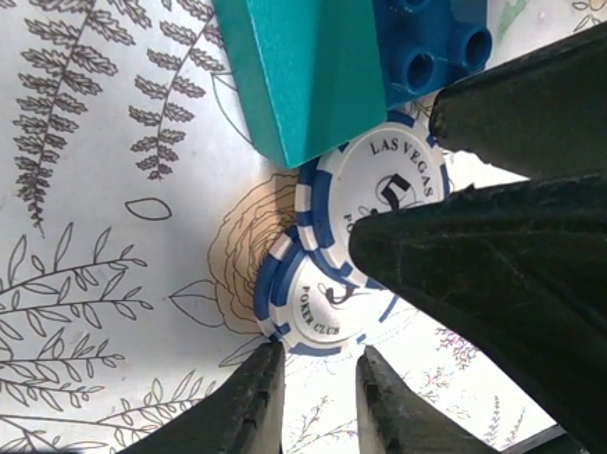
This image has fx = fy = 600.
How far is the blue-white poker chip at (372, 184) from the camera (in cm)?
13.7
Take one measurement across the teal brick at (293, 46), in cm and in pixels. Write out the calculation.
Physical span ≈ 2.8 cm
Edge pixels: (227, 56), (376, 34)
Span in pixels = √((376 - 227)² + (56 - 34)²) = 151 px
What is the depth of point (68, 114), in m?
0.099
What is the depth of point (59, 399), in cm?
12.2
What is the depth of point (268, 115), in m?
0.109
